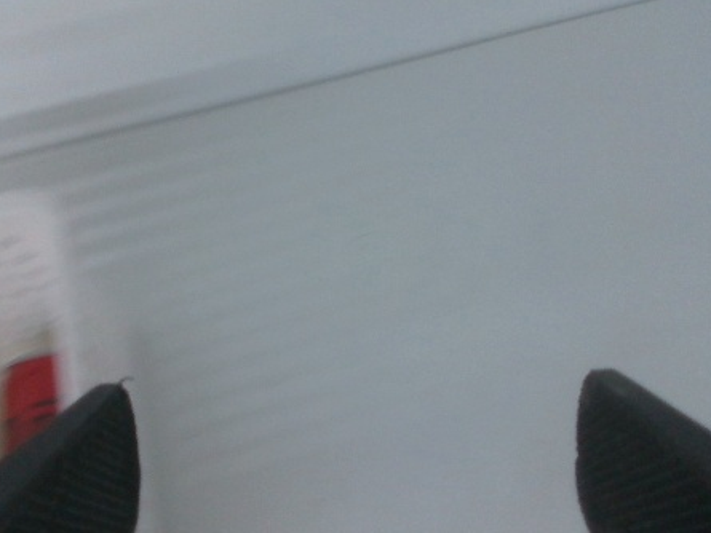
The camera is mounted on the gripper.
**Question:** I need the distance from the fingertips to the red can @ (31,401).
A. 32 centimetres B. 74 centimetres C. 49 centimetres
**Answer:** A.

